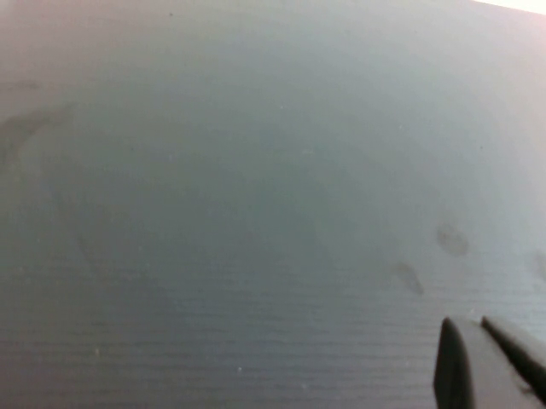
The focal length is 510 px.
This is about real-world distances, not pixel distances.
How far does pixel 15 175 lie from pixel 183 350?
0.296 feet

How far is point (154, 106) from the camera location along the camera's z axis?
23.1cm

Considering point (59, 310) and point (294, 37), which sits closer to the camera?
point (59, 310)

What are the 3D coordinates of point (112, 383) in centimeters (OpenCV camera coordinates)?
(-4.1, 4.6, 13.8)

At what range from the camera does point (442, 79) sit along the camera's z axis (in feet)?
1.029

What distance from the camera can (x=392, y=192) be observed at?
0.725 ft

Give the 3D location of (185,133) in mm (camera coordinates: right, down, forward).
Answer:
(-35, -33, 222)

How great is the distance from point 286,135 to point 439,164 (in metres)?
0.074

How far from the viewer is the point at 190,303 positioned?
161 millimetres

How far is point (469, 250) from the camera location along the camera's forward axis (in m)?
0.204

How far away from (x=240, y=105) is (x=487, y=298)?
137 mm

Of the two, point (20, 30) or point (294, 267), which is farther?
point (20, 30)

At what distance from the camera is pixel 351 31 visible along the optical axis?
0.340 m

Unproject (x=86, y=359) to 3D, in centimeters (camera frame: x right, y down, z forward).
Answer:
(-4.9, 4.1, 14.1)

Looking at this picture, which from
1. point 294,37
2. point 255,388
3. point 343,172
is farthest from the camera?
point 294,37

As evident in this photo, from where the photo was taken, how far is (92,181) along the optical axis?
0.189 metres

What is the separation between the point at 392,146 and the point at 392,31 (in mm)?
142

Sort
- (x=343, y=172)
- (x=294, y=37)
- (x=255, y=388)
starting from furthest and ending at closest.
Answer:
(x=294, y=37), (x=343, y=172), (x=255, y=388)

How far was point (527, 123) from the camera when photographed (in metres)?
0.293

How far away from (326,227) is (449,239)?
0.168 ft

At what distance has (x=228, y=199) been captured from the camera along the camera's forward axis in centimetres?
19.7

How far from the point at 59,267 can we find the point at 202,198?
0.057m

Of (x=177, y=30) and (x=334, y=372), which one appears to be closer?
(x=334, y=372)
